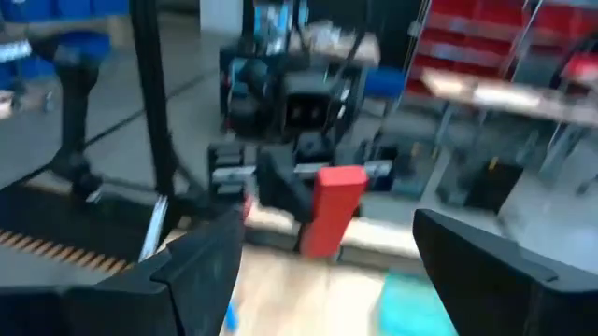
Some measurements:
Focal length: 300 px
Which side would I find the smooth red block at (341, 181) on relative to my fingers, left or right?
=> right
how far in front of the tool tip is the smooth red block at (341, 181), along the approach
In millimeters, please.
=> 83
